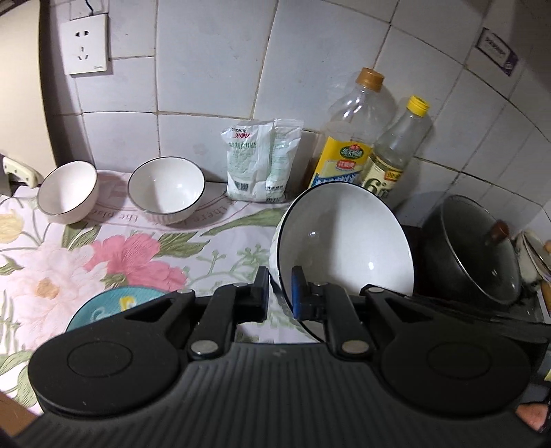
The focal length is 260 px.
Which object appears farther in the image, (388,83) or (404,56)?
(388,83)

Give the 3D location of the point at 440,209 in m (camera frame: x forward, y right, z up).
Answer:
(0.402, 0.297, 0.005)

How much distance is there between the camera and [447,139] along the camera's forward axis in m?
0.401

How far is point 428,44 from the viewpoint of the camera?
27.0 centimetres

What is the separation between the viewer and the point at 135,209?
1.248 feet

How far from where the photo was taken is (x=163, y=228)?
37.2 centimetres

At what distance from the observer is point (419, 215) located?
56.8 centimetres

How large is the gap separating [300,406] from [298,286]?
0.076m

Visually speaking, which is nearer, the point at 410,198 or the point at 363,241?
the point at 363,241

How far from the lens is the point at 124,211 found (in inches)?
14.73

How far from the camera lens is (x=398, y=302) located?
3.41 inches

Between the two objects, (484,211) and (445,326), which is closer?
(445,326)

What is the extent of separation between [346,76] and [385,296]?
0.329 meters

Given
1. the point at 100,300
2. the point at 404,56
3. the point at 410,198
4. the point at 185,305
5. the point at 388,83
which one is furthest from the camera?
the point at 410,198

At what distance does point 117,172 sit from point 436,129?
60.0 cm

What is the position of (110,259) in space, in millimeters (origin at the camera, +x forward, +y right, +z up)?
(316, -247, -70)

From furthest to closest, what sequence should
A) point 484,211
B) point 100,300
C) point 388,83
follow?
point 484,211
point 388,83
point 100,300

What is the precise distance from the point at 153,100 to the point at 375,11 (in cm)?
34.4

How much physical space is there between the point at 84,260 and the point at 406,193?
618 millimetres

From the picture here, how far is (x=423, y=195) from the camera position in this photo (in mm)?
517

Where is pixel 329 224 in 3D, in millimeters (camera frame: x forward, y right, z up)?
(220, 45, -10)

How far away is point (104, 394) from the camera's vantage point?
35mm

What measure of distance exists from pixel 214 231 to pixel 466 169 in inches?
21.22
